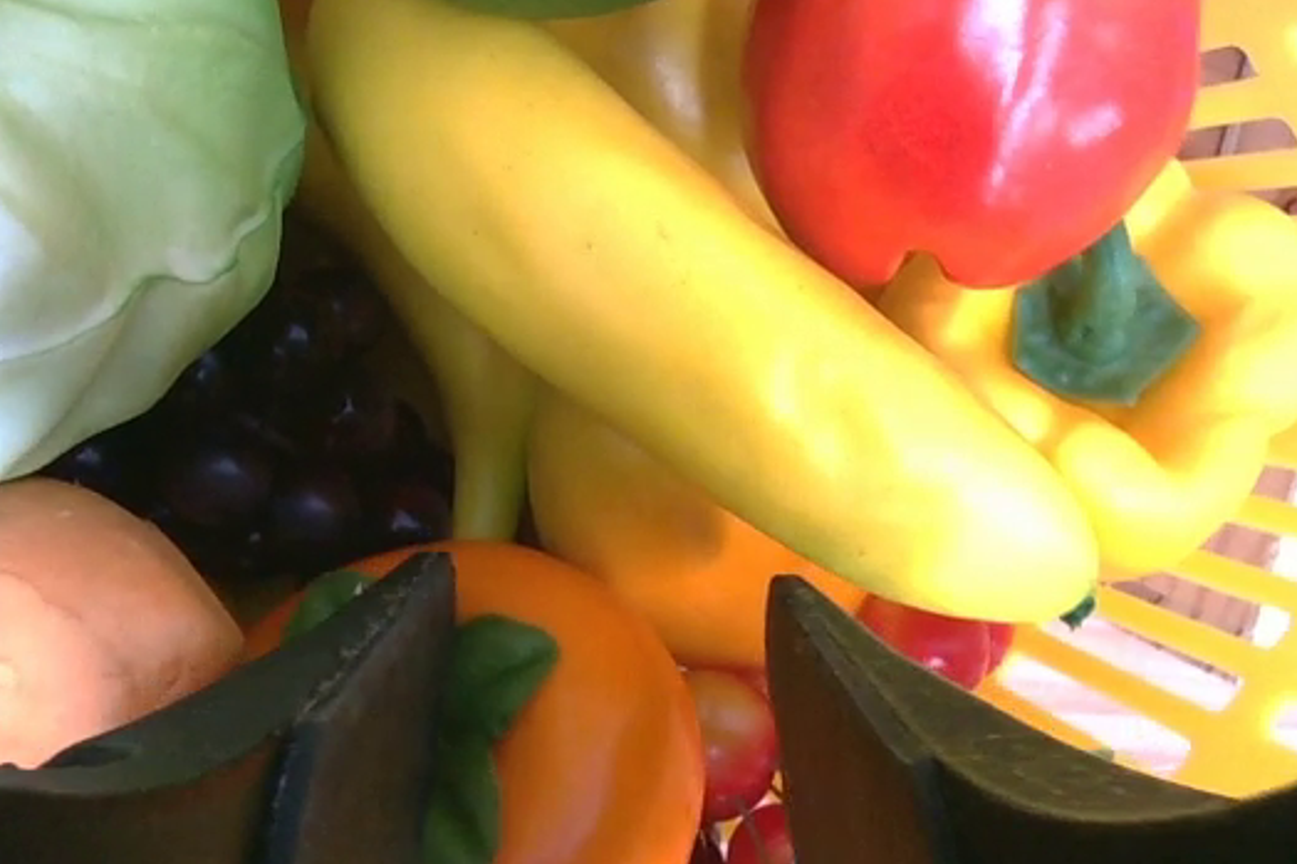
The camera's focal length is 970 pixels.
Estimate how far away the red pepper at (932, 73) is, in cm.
12.1
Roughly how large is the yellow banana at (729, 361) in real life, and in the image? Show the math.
Physical span ≈ 13.0 cm
Edge pixels: (312, 9), (1034, 620)
Span in pixels = √((1034 - 312)² + (620 - 9)²) = 946 px
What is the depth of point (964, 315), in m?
0.153
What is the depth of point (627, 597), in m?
0.170
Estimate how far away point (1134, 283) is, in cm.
15.0
